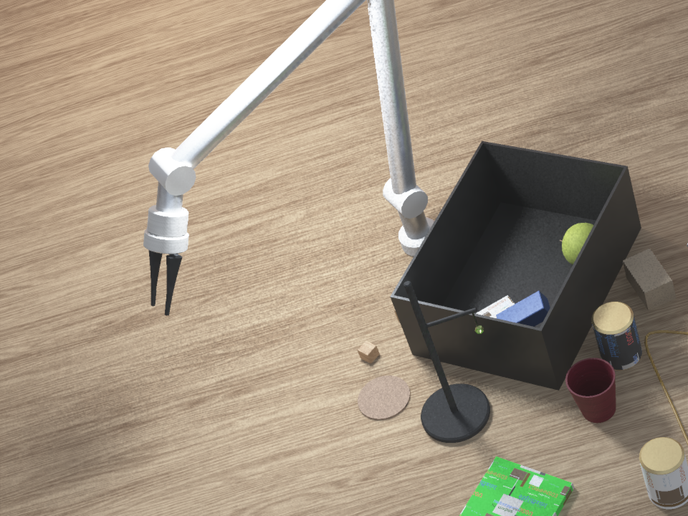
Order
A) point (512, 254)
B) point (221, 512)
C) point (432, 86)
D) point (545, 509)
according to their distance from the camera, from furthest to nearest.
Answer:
point (432, 86) → point (512, 254) → point (221, 512) → point (545, 509)

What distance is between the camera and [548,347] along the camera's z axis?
3143mm

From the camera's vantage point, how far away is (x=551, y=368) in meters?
3.177

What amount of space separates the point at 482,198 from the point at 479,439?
526 millimetres

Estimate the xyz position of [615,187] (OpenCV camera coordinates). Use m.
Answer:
(0.493, -0.128, 3.278)

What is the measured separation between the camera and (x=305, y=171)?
3.780m

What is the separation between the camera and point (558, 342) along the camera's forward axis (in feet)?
10.429

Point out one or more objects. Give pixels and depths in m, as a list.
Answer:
- box (649,279): 3.267 m
- coaster (383,398): 3.313 m

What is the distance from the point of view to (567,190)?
135.27 inches

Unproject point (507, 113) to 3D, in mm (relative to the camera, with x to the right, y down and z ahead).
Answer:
(337, -298, 3733)

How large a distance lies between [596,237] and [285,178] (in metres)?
0.802

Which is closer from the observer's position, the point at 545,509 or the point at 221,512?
the point at 545,509

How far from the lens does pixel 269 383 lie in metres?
3.416

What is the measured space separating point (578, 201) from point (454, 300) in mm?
304

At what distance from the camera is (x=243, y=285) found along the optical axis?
3.607 metres

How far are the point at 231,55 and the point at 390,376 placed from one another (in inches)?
42.32

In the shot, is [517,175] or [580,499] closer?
[580,499]

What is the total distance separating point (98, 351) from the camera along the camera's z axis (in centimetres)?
359.3
